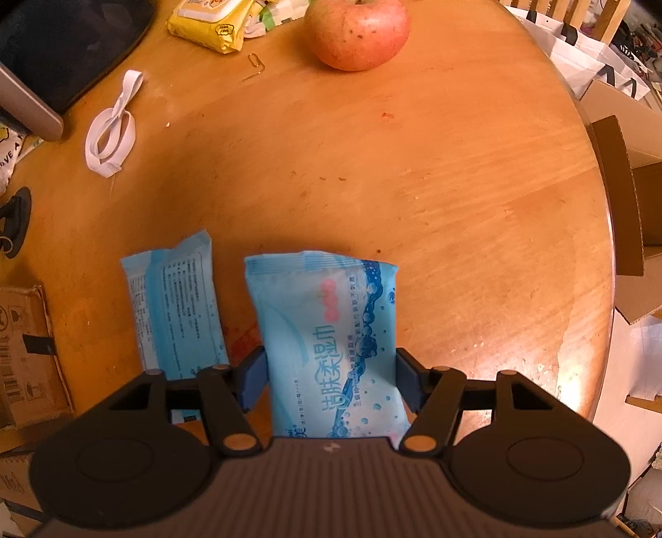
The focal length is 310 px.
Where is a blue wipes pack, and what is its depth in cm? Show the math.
Location: (325, 309)
Endpoints: (266, 353), (394, 344)
Apparent span = sqrt((394 - 266)**2 + (353 - 344)**2) = 128 px
True span ~ 5.6 cm
Depth = focal length * true span / apparent span = 310 * 5.6 / 128 = 13.6 cm
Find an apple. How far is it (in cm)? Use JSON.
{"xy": [350, 34], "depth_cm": 14.5}
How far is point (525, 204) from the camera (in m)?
0.186
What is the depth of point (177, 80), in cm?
21.4
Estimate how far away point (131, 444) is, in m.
0.048
